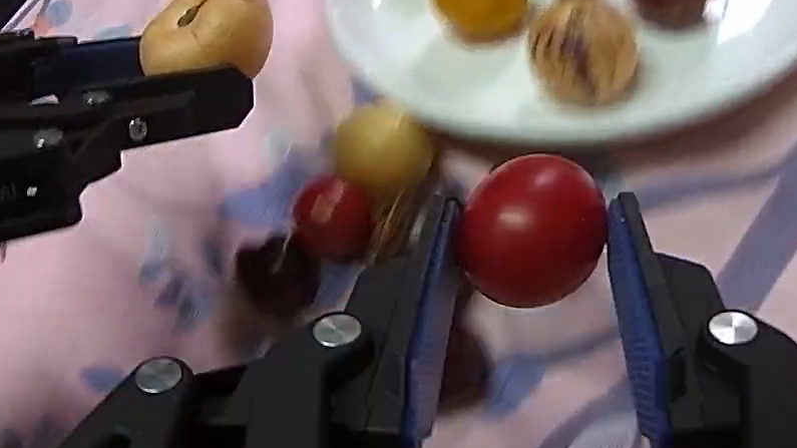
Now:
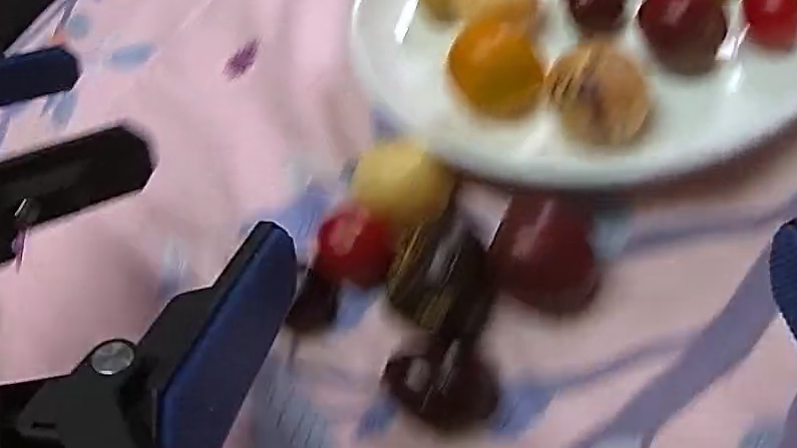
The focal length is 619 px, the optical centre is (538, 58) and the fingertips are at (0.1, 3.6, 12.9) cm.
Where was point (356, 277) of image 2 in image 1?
[334, 250]
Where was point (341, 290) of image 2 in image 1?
[320, 265]
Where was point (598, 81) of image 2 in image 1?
[581, 36]
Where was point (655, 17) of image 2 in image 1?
out of view
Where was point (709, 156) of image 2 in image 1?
[701, 111]
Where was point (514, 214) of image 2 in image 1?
[498, 177]
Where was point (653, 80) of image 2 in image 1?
[639, 34]
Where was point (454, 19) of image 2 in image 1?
out of view
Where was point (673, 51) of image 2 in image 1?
[659, 4]
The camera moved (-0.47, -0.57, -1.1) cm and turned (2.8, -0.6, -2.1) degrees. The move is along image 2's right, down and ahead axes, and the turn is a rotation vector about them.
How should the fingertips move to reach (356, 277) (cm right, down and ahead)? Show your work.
Same point in image 1: (334, 250)
Lens distortion: large, but it has little effect on this depth
With the camera's turn undone = (334, 250) rotated by (-2.8, 0.6, 2.1) degrees = (330, 275)
Parallax in x = 330 − 356 = -26 px
Pixels from centre = 330 − 538 = -208 px
Depth = (focal length × move right − pixels from centre × move ahead) / parallax = (619 × (-0.47) − (-208) × (-1.1)) / (-26) = (-290.93 − 228.8) / (-26) = -519.73 / (-26) = 20.0 cm
Right of the camera ≈ -6.4 cm
Down from the camera ≈ 7.7 cm
From the fingertips = (right, down, depth) − fingertips = (-6.4, 7.7, 20.0) − (0.1, 3.6, 12.9) = (-6.5, 4.1, 7.1) cm
Would the fingertips close on that exact spot? no
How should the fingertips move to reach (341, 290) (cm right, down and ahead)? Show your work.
Same point in image 1: (320, 265)
Lens distortion: too large to triangulate
Estimated depth ≈ 22.3 cm
Right of the camera ≈ -7.8 cm
Down from the camera ≈ 9.2 cm
From the fingertips = (right, down, depth) − fingertips = (-7.8, 9.2, 22.3) − (0.1, 3.6, 12.9) = (-7.9, 5.6, 9.4) cm
Would the fingertips close on that exact spot? no
